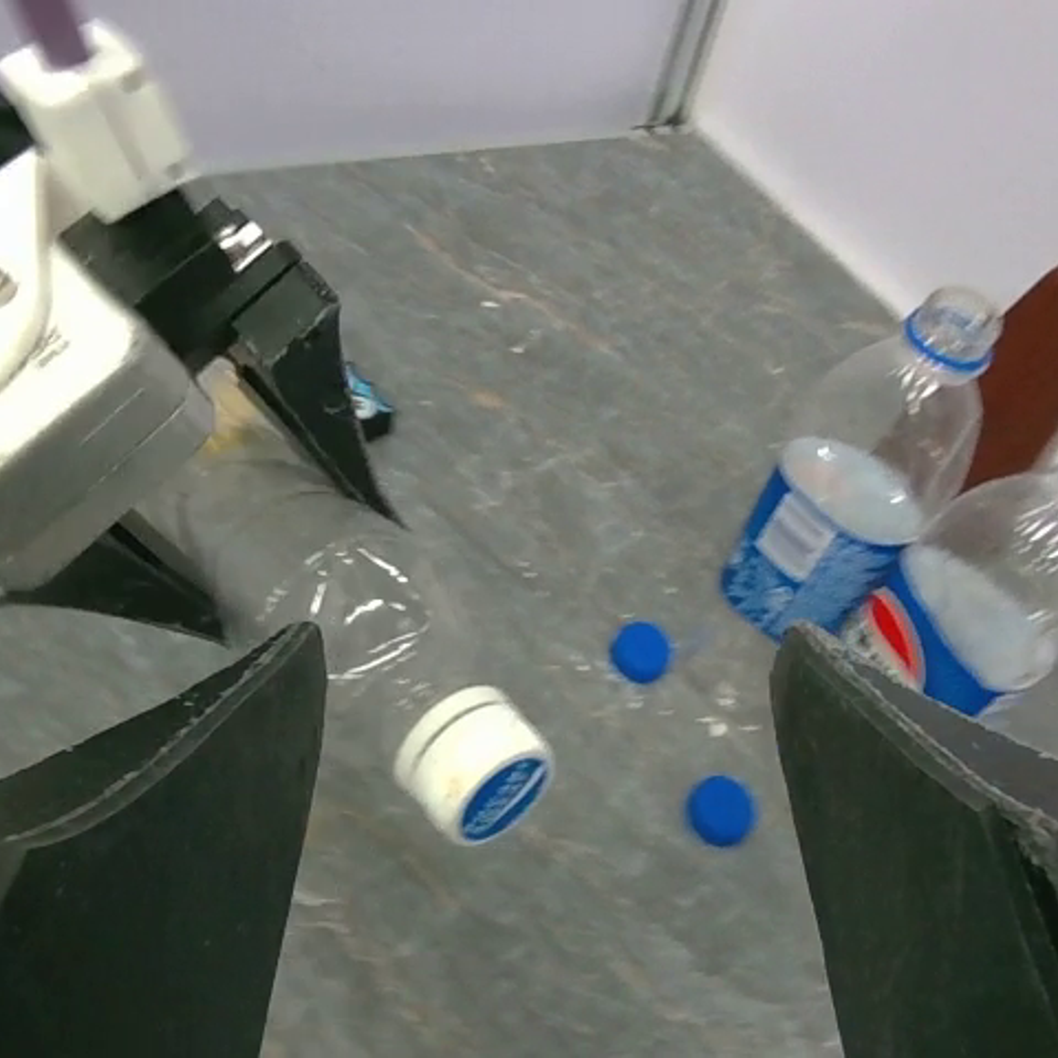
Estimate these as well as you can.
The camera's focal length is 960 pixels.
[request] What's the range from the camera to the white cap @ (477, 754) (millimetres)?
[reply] roughly 204 millimetres
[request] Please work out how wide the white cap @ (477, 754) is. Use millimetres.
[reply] roughly 29 millimetres
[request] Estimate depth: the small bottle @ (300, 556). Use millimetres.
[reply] roughly 233 millimetres
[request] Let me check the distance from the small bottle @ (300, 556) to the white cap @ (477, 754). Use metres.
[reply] roughly 0.068 metres
